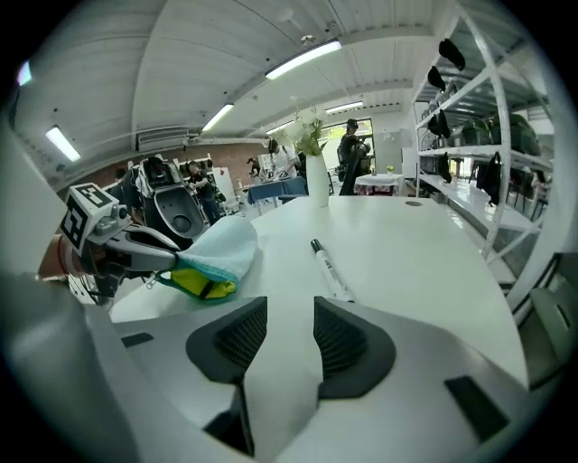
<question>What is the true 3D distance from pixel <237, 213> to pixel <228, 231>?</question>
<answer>3.853 meters</answer>
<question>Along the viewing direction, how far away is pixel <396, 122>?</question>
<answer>3.030 meters</answer>
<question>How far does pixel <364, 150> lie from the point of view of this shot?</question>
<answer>0.775 meters</answer>
